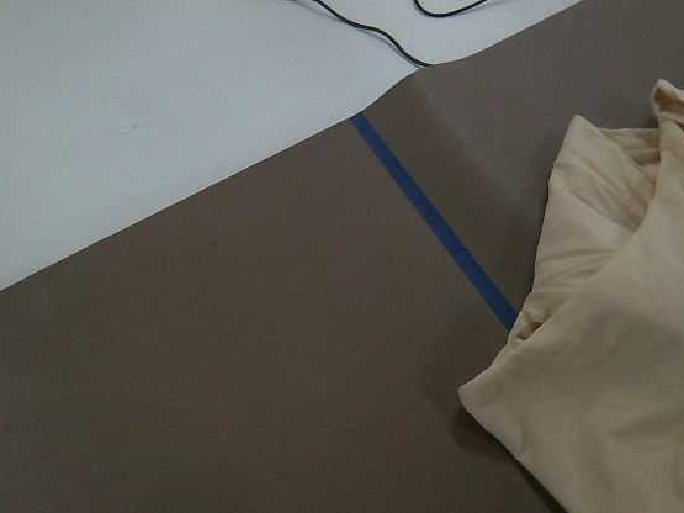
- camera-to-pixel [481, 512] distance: 27.2 centimetres
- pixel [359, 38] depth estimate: 58.4 centimetres
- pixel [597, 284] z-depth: 28.1 centimetres
